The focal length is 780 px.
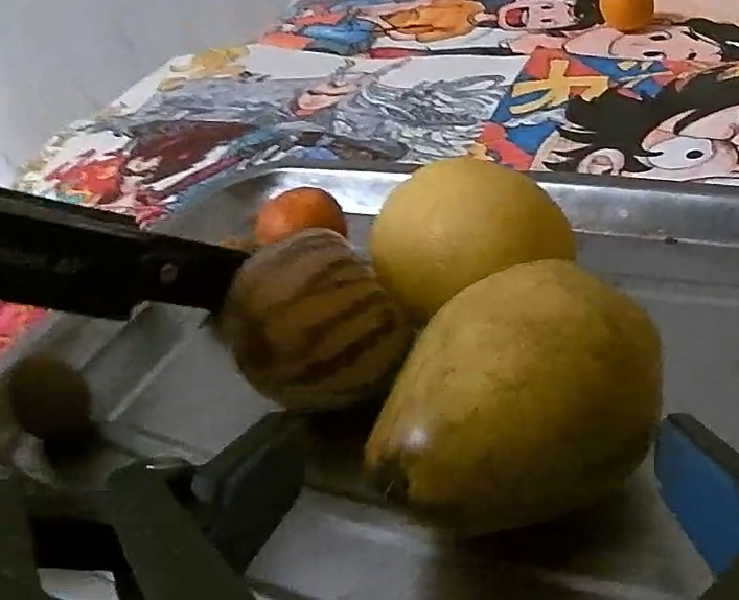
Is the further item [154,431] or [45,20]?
[45,20]

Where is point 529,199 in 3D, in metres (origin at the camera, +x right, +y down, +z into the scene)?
(0.043, -0.027, 0.204)

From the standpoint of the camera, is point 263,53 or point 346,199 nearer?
point 346,199

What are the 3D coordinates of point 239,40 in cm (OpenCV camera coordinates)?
(-12.6, -24.0, 69.8)

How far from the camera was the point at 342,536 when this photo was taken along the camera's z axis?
18.8 centimetres

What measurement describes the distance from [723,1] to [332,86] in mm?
256

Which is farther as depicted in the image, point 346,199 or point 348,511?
point 346,199

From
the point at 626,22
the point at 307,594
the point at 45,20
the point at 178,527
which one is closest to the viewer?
the point at 178,527

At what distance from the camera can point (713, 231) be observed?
0.247 metres

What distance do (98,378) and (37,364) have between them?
1.32 inches

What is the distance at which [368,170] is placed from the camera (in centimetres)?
31.9

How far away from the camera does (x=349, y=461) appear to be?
20.8 cm

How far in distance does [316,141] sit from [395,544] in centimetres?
23.0

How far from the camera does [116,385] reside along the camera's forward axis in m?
0.256

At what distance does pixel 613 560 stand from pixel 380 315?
85 millimetres

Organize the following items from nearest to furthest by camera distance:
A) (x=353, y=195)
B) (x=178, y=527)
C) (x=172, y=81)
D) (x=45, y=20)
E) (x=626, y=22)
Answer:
(x=178, y=527) < (x=353, y=195) < (x=626, y=22) < (x=172, y=81) < (x=45, y=20)

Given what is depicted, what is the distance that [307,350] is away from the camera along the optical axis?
0.199m

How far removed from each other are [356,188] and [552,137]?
0.091 meters

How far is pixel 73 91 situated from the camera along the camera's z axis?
2.825 ft

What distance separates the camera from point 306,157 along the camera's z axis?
1.170 feet

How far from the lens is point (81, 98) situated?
861 millimetres

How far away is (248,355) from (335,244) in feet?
0.125

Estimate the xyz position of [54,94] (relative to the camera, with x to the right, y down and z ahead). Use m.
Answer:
(-0.392, -0.241, 0.881)
